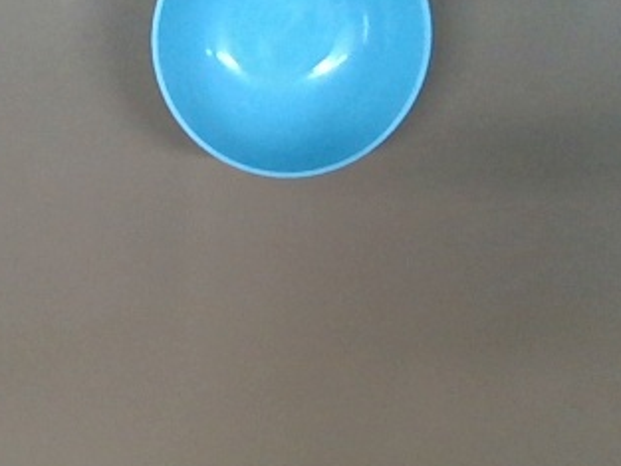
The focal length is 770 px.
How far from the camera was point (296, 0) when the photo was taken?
41.2 cm

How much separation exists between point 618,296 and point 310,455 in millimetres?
231

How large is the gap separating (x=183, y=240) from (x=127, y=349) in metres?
0.09

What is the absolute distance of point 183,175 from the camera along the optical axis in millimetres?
461

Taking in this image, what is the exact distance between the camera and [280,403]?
1.757 feet

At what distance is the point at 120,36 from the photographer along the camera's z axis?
424mm

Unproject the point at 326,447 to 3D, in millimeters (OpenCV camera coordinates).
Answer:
(10, 154, 554)

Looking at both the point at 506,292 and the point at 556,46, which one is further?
the point at 506,292

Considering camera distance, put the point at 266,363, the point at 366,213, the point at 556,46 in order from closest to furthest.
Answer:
the point at 556,46, the point at 366,213, the point at 266,363

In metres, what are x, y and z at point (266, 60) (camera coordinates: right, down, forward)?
(-0.025, -0.094, 0.424)

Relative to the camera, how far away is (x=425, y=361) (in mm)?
529

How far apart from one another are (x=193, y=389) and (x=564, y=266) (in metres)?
0.25

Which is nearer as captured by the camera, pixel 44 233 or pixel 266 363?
pixel 44 233

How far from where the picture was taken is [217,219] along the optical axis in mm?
474

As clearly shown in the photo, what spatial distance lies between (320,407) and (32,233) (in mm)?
230

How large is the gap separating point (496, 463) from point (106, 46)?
1.294 ft

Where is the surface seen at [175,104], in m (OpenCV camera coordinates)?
(-0.069, -0.066, 0.388)

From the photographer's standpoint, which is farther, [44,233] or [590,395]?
[590,395]

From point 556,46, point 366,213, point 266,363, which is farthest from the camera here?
point 266,363

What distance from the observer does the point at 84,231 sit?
470mm

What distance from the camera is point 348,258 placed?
49.2 centimetres

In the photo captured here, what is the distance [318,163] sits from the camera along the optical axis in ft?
1.34

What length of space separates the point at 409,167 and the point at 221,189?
0.371 feet
